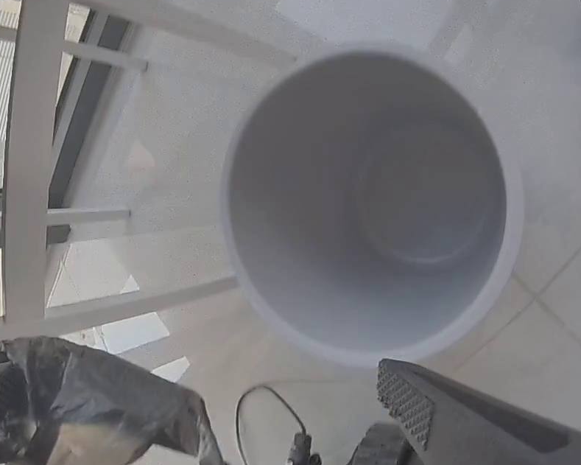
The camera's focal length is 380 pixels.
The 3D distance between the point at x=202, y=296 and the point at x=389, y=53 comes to 0.377 metres.
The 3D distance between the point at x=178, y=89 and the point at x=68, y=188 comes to 0.512 metres.
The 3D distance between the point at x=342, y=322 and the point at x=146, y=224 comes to 0.575 metres.
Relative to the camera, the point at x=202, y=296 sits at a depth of 0.498 metres.
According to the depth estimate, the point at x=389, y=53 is 0.242 metres from the camera.
